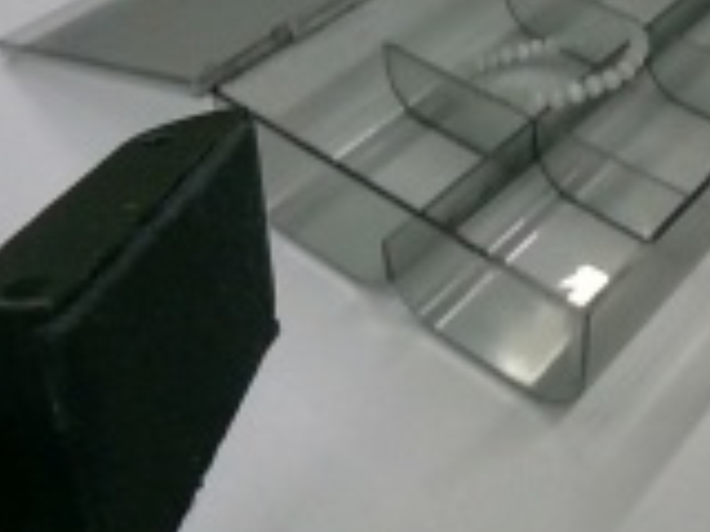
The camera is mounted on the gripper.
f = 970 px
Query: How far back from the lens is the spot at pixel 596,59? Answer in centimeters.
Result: 31.3
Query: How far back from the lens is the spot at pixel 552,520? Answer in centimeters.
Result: 21.7
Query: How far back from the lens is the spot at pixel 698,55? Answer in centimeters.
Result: 28.1
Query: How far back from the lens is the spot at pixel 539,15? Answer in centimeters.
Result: 32.4
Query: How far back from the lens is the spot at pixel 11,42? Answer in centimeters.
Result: 36.1
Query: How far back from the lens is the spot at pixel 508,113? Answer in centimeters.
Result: 27.4
